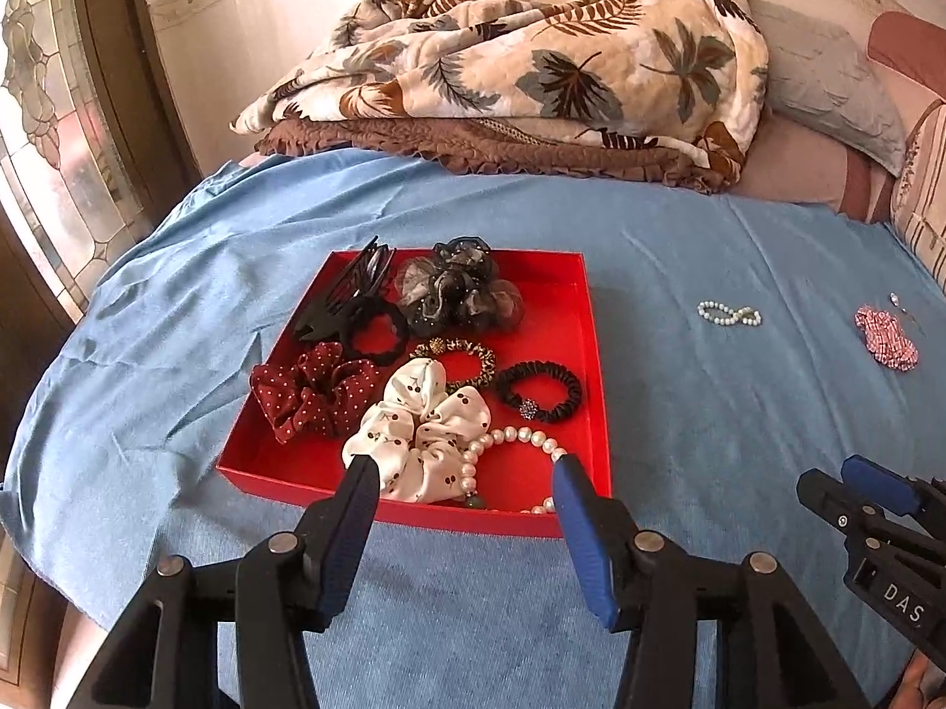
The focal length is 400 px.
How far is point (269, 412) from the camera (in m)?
0.239
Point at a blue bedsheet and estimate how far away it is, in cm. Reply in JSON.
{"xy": [464, 654], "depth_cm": 17.0}
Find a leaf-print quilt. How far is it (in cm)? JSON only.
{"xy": [632, 69], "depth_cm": 39.7}
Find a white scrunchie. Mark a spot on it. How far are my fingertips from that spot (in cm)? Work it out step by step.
Where the fingertips would meet: pixel (466, 465), depth: about 13.1 cm
White scrunchie: pixel (417, 433), depth: about 24.2 cm
Ahead = object depth - fingertip depth = 24.2 - 13.1 = 11.1 cm
Right of the fingertips: about -3.0 cm
Down from the fingertips: about 0.9 cm
Distance = sqrt(ahead^2 + right^2 + down^2) = sqrt(11.1^2 + (-3.0)^2 + 0.9^2) = 11.5 cm
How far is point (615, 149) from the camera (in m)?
0.491
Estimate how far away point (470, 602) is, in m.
0.190
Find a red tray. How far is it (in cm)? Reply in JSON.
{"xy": [301, 471], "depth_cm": 24.6}
